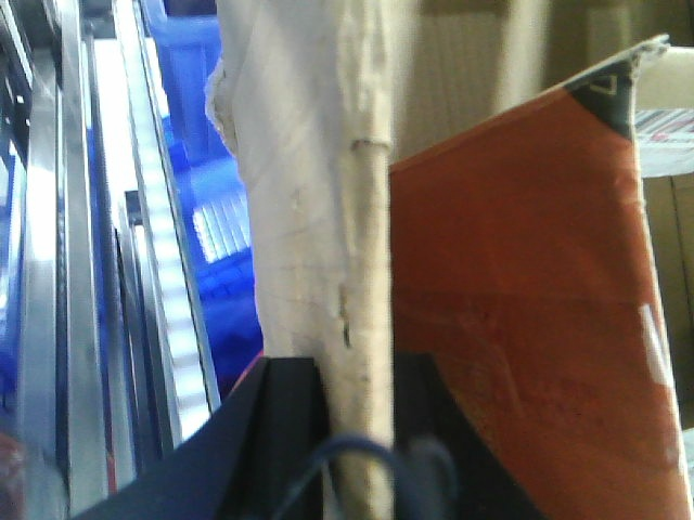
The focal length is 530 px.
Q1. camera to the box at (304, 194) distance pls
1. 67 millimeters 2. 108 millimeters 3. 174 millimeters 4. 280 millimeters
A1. 2. 108 millimeters

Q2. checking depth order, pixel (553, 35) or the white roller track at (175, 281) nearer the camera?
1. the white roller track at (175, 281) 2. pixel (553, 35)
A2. 2. pixel (553, 35)

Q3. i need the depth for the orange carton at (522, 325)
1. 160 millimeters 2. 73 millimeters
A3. 1. 160 millimeters

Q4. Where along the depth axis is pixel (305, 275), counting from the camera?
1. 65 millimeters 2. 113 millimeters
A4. 2. 113 millimeters

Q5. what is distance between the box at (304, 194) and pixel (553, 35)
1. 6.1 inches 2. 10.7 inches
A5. 2. 10.7 inches

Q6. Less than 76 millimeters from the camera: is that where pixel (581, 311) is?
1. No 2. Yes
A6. 1. No

